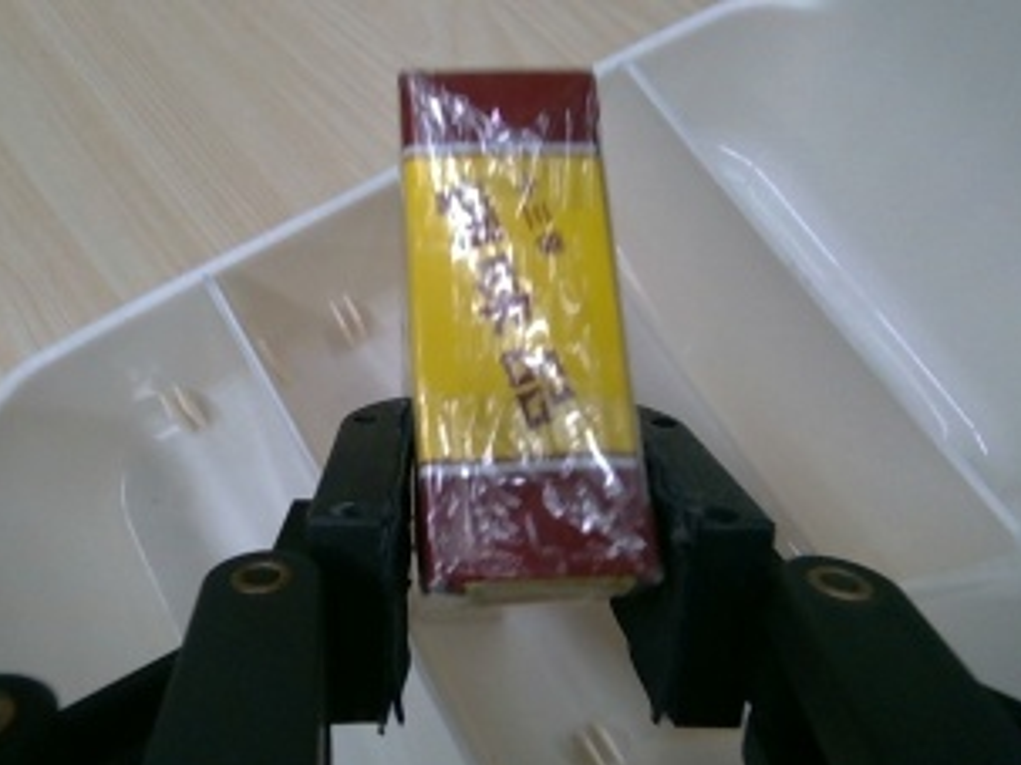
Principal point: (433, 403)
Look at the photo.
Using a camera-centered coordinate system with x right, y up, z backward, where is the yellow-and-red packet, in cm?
(1.1, -1.2, -7.7)
